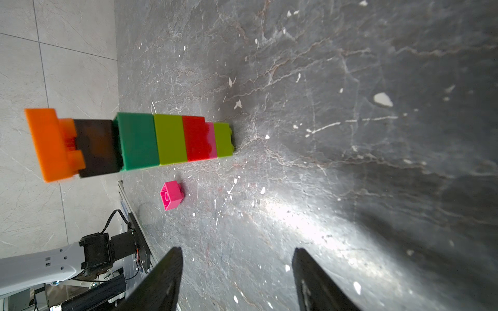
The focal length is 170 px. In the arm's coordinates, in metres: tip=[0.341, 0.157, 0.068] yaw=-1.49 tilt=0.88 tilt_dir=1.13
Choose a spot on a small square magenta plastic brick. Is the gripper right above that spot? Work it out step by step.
Small square magenta plastic brick: at (172, 195)
Spot straight below the gripper: (296, 222)
Gap right in the picture: about -0.194 m
Gap up in the picture: about -0.017 m (measured in the arm's xy plane; from this camera angle, the point appears above the landing spot)
Picture right, in the arm's axes = (cos(yaw), sin(yaw)) = (cos(-1.49), sin(-1.49)) = (0.081, -0.997)
Picture up, in the arm's axes = (-sin(yaw), cos(yaw)) = (0.997, 0.081)
Move = gap right * picture right + gap up * picture up = -0.194 * (0.081, -0.997) + (-0.017) * (0.997, 0.081) = (-0.033, 0.192) m
Target = tip + move = (0.341, 0.157) + (-0.033, 0.192) = (0.308, 0.349) m
Distance to move = sqrt((-0.033)^2 + 0.192^2) = 0.195 m
Lined up (within 0.02 m)? 0.195 >= 0.02, so no
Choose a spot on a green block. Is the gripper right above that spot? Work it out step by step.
Green block: at (135, 124)
Spot straight below the gripper: (296, 222)
Gap right in the picture: about -0.055 m
Gap up in the picture: about 0.067 m
Picture right, in the arm's axes = (cos(yaw), sin(yaw)) = (cos(-1.49), sin(-1.49)) = (0.081, -0.997)
Picture up, in the arm's axes = (-sin(yaw), cos(yaw)) = (0.997, 0.081)
Move = gap right * picture right + gap up * picture up = -0.055 * (0.081, -0.997) + 0.067 * (0.997, 0.081) = (0.062, 0.060) m
Target = tip + move = (0.341, 0.157) + (0.062, 0.060) = (0.403, 0.217) m
Distance to move = sqrt(0.062^2 + 0.060^2) = 0.086 m
Lined up (within 0.02 m)? 0.086 >= 0.02, so no
